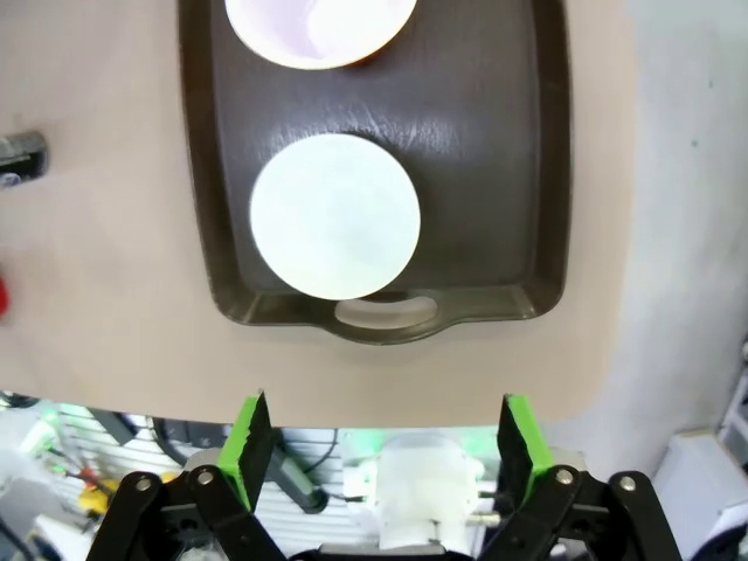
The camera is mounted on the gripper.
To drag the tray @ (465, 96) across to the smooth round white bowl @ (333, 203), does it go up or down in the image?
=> down
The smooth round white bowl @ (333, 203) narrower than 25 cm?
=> yes
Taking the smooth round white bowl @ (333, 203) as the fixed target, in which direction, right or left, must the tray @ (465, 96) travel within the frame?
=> left
